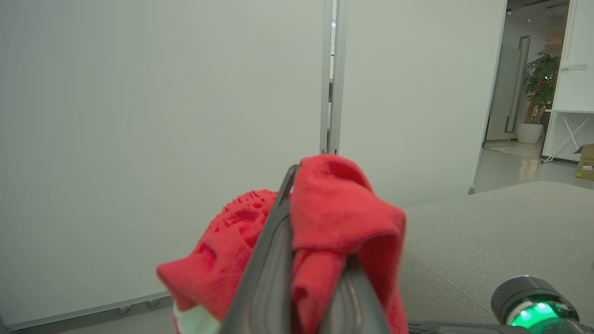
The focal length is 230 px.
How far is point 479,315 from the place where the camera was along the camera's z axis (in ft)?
1.227

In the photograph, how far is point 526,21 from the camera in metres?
3.547

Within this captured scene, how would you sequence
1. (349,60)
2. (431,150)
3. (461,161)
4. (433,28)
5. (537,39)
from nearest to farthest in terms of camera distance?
(349,60) → (433,28) → (431,150) → (461,161) → (537,39)

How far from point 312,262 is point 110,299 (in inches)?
35.54

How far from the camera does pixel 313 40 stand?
735 mm

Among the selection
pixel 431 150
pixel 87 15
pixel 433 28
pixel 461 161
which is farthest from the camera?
pixel 461 161

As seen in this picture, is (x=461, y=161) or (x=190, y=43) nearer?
(x=190, y=43)

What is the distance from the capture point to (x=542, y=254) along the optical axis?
0.454 metres

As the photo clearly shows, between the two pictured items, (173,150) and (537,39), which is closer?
(173,150)

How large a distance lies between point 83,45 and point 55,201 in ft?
1.277

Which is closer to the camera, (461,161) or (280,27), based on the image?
(280,27)

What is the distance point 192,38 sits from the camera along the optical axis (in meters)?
0.592

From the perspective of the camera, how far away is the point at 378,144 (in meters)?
0.944

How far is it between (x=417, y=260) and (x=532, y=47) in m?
5.298

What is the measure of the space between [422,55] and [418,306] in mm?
924

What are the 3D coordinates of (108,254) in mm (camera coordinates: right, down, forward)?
(-534, 272, 615)

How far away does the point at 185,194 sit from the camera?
0.671 meters

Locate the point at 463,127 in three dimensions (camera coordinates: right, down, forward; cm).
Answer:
(85.6, -16.0, 116.0)

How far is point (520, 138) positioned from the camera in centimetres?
388.4

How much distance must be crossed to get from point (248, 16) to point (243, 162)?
42.3cm

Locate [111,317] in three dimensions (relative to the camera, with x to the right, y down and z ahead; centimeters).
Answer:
(-59.5, 51.0, 68.2)

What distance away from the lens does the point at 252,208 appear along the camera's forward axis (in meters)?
0.098

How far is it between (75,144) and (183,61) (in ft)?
1.097
